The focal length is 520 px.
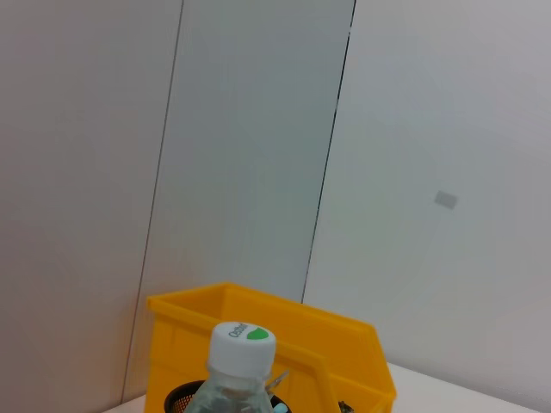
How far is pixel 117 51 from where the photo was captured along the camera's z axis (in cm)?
45.4

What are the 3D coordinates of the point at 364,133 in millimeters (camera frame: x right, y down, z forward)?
(157, -124, 865)

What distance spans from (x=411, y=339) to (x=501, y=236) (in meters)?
0.212

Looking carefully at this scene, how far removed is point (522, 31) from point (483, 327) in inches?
17.29

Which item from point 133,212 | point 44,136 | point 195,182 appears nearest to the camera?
point 44,136

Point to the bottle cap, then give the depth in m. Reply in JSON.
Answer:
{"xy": [244, 344], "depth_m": 0.246}

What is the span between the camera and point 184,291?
21.77 inches

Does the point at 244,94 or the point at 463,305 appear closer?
the point at 244,94

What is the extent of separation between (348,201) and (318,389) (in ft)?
1.605

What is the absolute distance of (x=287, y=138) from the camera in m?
0.751

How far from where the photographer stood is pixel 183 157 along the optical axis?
0.558m

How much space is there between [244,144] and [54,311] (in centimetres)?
30.6

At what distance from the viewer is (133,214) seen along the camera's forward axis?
0.507 m

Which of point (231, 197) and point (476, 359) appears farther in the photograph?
point (476, 359)

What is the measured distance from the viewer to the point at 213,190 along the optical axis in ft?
2.018

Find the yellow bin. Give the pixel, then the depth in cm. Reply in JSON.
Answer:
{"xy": [328, 344], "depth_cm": 55.9}

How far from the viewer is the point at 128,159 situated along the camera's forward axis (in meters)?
0.489

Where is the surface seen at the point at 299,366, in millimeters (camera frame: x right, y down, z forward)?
(24, 129, 431)

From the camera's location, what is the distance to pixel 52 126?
41.2cm
